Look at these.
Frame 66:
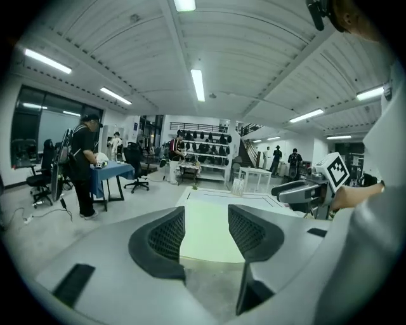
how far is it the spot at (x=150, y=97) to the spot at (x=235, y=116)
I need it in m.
approximately 3.40 metres
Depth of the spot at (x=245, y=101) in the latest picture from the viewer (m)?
approximately 2.68 metres
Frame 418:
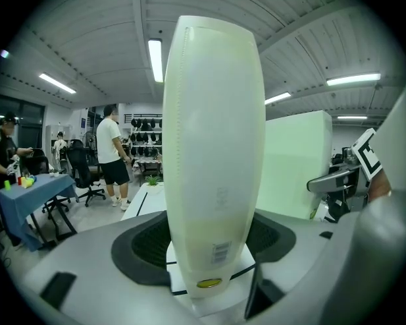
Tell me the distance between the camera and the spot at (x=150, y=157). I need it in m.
approximately 2.81 metres
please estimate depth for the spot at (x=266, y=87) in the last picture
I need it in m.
approximately 2.20 metres
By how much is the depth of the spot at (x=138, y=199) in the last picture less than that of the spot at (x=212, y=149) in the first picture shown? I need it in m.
3.02 metres
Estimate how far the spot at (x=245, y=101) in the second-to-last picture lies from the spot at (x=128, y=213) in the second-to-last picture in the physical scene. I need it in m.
approximately 4.10 metres
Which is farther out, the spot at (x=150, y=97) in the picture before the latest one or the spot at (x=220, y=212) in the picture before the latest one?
the spot at (x=150, y=97) in the picture before the latest one
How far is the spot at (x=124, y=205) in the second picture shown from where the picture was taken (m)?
approximately 1.32 metres
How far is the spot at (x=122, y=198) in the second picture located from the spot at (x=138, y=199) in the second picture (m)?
approximately 1.60 metres
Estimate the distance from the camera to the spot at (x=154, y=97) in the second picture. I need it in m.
approximately 2.84 metres
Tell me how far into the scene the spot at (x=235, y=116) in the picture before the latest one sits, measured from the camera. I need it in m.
approximately 3.70 metres
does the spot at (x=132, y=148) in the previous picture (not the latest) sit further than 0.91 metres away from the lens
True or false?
true
